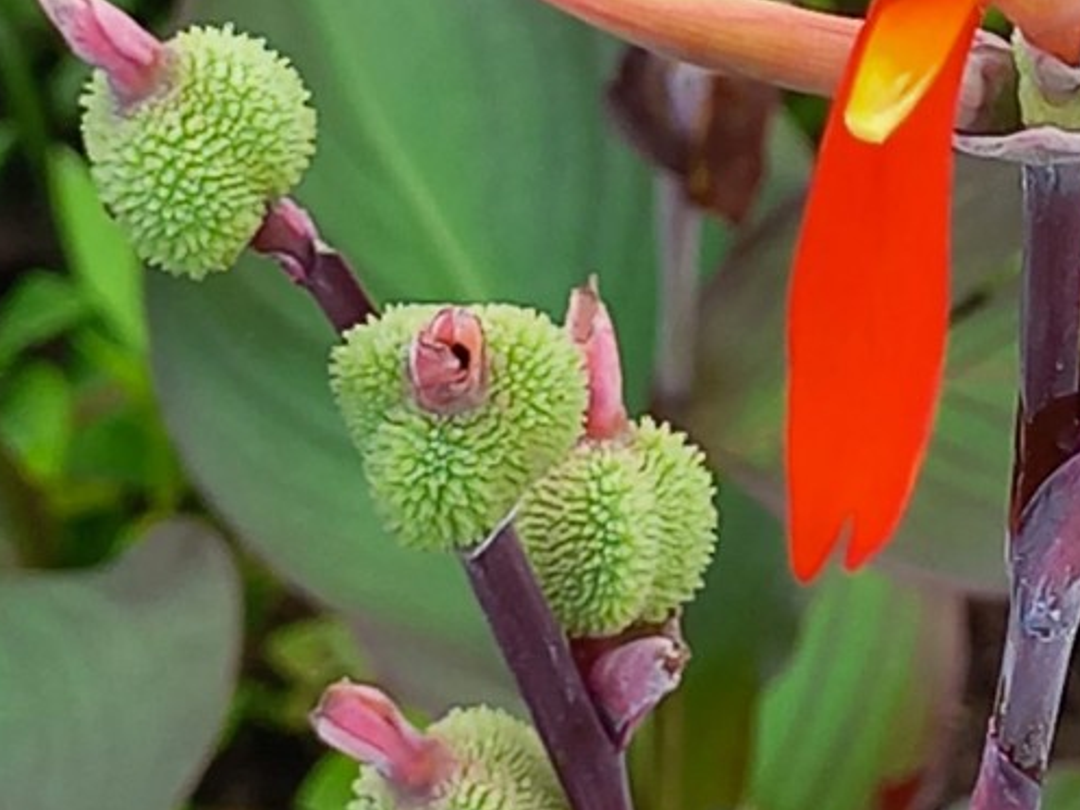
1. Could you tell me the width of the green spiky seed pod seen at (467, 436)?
Around 2.0 centimeters.
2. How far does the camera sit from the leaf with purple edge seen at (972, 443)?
Around 54.3 centimeters.
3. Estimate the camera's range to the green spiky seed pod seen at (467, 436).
Around 28.0 centimeters.
